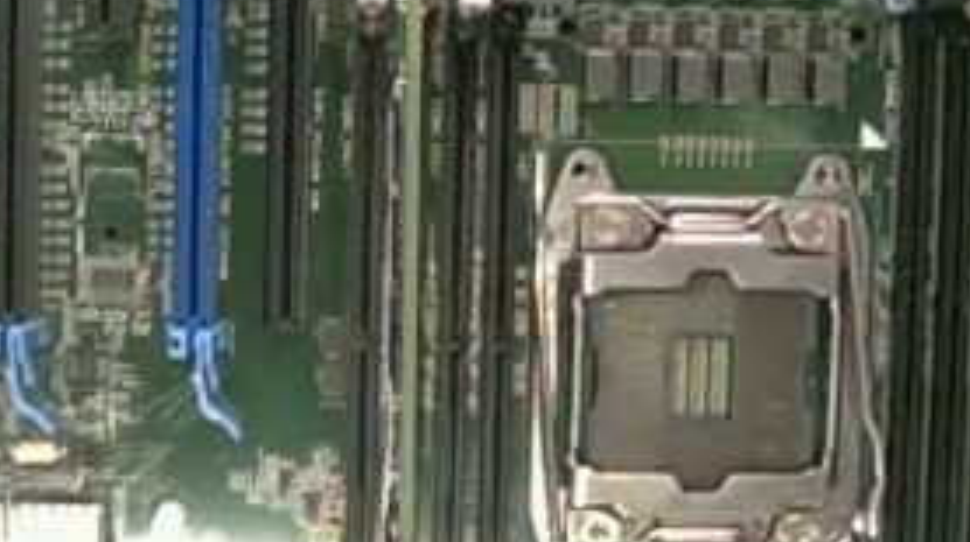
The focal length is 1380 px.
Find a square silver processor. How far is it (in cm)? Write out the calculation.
Pixel: (709, 414)
Edges: (537, 370), (866, 370)
Apparent size = 866 - 537 = 329 px
Physical size ≈ 7.6 cm
Distance from the camera = focal length · physical size / apparent size = 1380 · 7.6 / 329 = 31.9 cm
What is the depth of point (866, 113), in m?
0.32
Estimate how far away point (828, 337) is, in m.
0.31
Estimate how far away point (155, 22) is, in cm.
31.3
